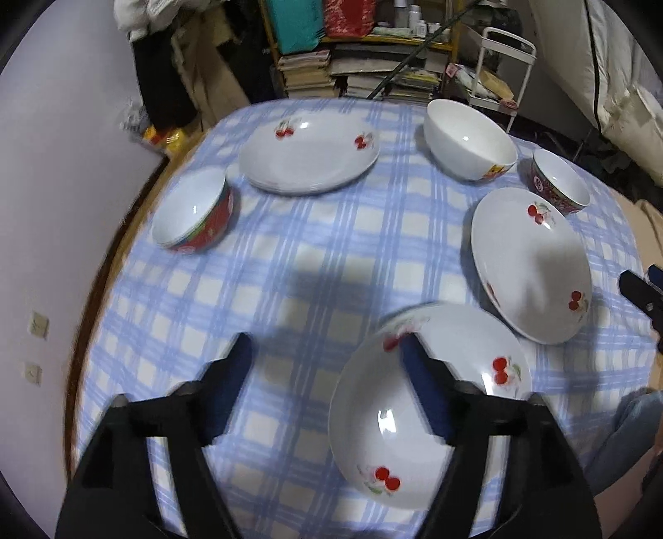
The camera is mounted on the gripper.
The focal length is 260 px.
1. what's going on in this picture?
black gripper fingers reach over a table set with white plates and bowls, with a cluttered shelf in the background.
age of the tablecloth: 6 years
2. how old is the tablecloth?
6 years
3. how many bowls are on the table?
three
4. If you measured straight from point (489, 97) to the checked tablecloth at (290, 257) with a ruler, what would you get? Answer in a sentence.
The direct distance between point (489, 97) and the checked tablecloth at (290, 257) works out to 86.8 centimeters.
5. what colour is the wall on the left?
pale grey
